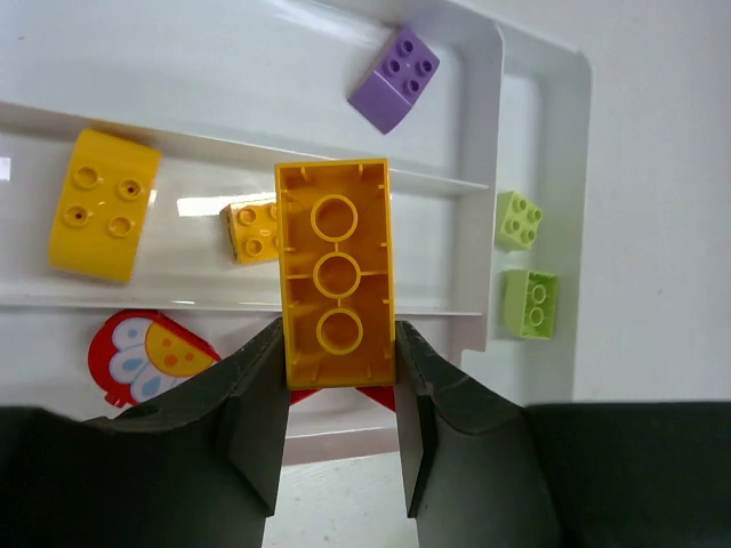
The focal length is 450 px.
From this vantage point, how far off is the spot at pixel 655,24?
The depth is 414 millimetres.

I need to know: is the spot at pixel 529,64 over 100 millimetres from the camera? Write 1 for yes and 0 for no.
1

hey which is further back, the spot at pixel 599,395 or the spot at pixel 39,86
It's the spot at pixel 599,395.

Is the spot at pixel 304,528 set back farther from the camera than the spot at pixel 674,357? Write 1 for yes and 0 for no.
0

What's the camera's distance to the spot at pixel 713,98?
463 millimetres from the camera.

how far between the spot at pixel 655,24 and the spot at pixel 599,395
Roughly 349 millimetres in a straight line.

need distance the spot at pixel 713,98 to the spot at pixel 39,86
Close to 584 millimetres.

